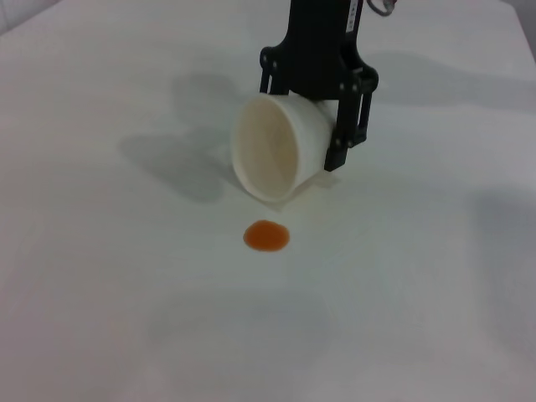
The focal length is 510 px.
Let's figure out how wide the stain is. (in cm) 3.2 cm
what depth is the stain at
(in cm) 35.3 cm
